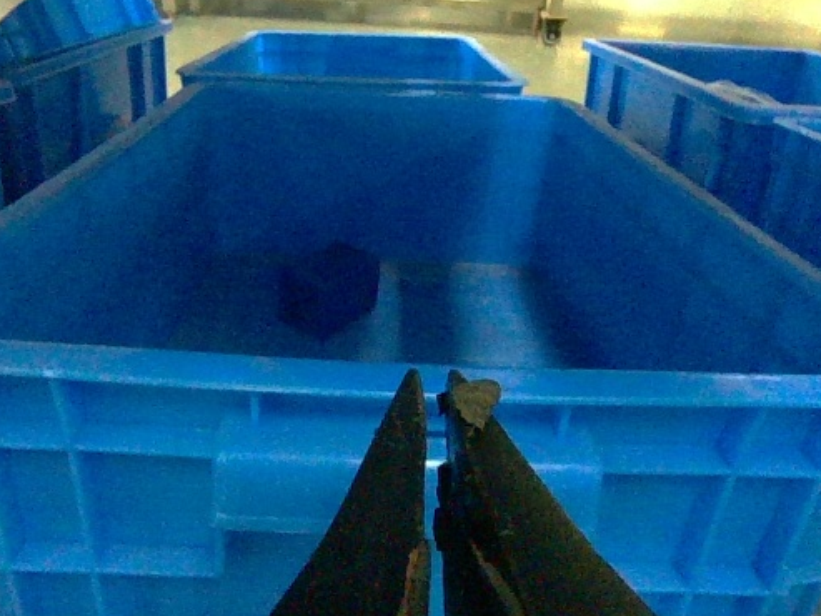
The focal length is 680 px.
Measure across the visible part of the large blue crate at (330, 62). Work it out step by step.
Real size ≈ 32.2 cm
Edge pixels: (197, 61), (503, 65)
Size in pixels = √((503 - 197)² + (65 - 61)²) = 306 px
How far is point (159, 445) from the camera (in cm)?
18.4
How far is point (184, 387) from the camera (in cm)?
17.1
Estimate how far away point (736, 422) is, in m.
0.185
